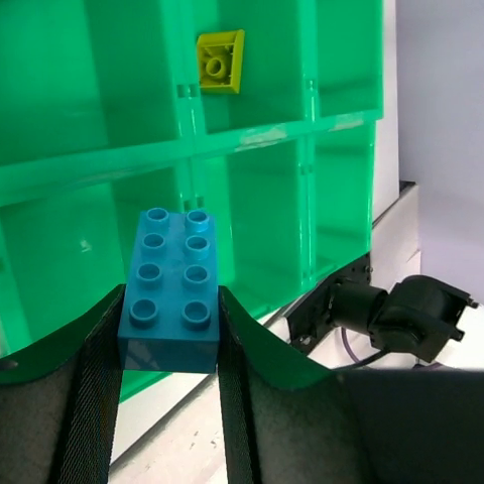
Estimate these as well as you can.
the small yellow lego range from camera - 30.2cm
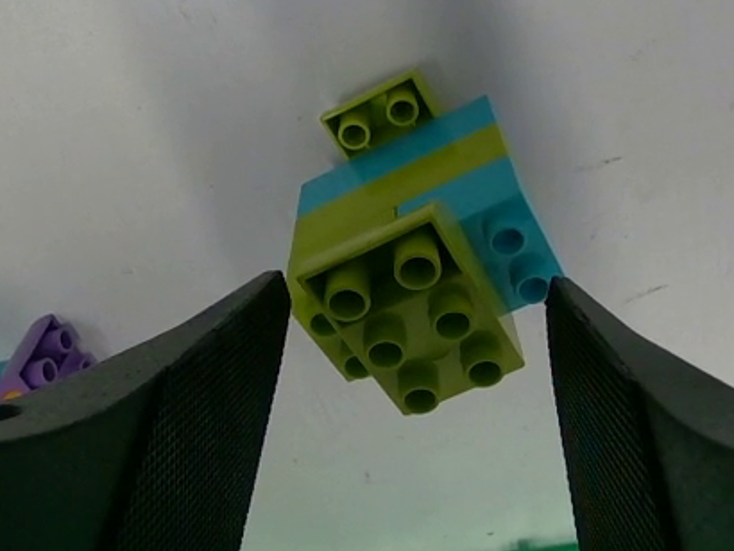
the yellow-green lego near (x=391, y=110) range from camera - 21.9cm
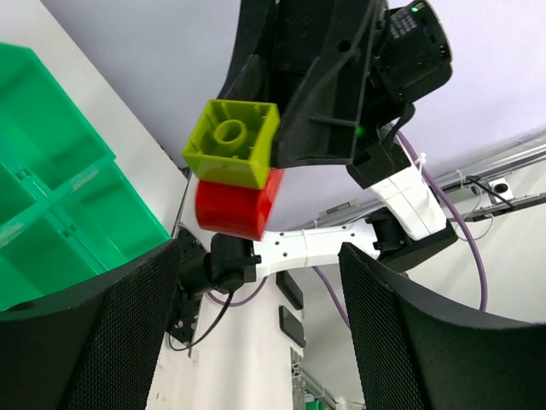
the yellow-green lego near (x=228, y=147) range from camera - 13.4cm
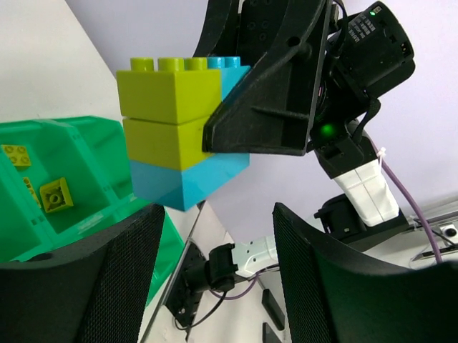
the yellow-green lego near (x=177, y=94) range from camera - 10.3cm
